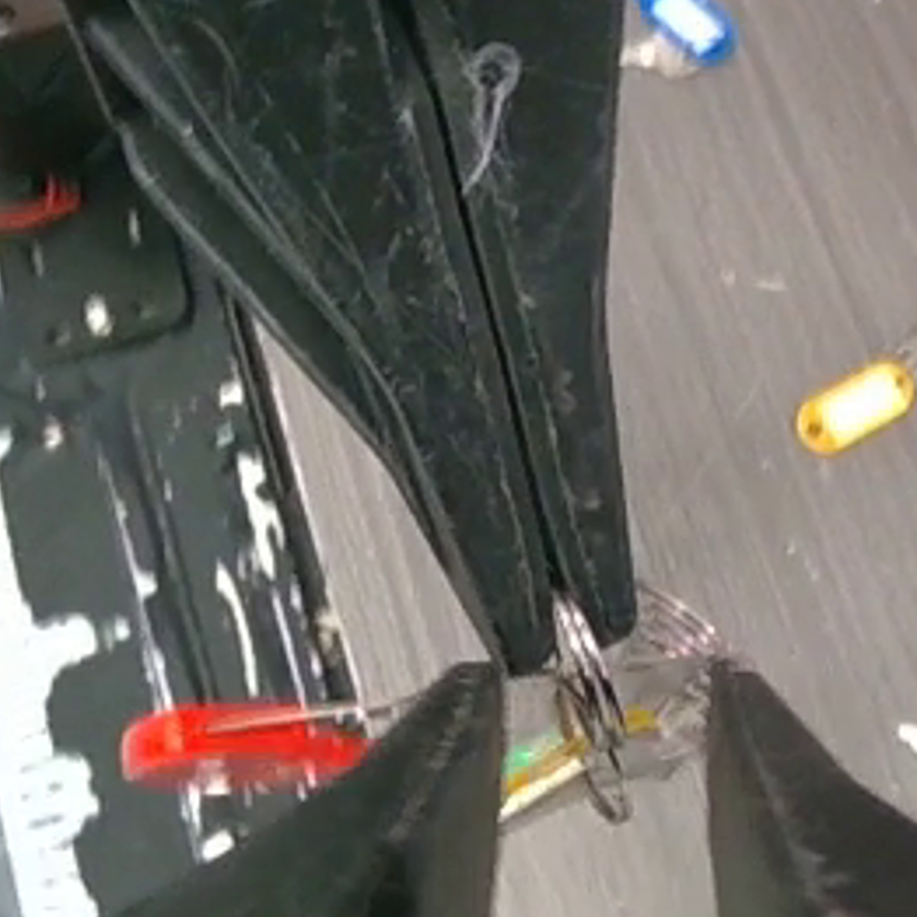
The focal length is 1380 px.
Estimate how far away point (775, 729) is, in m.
0.121
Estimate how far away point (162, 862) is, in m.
0.498
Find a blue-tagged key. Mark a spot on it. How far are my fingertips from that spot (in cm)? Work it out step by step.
Where the fingertips would meet: pixel (601, 695), depth ≈ 14.9 cm
Blue-tagged key: pixel (691, 40), depth ≈ 56.6 cm
Forward = object depth - fingertip depth = 56.6 - 14.9 = 41.7 cm
Right of the fingertips ≈ 3.1 cm
Down from the fingertips ≈ -22.0 cm
Straight-line distance = √(forward² + right² + down²) = √(41.7² + 3.1² + (-22.0)²) = 47.2 cm
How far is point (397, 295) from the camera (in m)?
0.117
